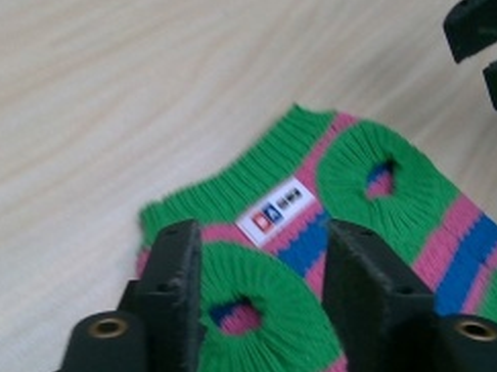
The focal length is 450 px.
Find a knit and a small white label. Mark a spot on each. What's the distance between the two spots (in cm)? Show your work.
Knit: pixel (346, 170), depth: about 21.5 cm
Small white label: pixel (270, 213), depth: about 19.0 cm
Gap in the image plane: about 4.5 cm
Depth gap = 21.5 - 19.0 = 2.5 cm
Total distance = sqrt(gap in the image plane^2 + depth gap^2) = sqrt(4.5^2 + 2.5^2) = 5.1 cm
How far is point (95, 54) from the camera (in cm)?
23.1
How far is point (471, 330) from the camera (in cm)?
7.1
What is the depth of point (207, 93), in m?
0.232
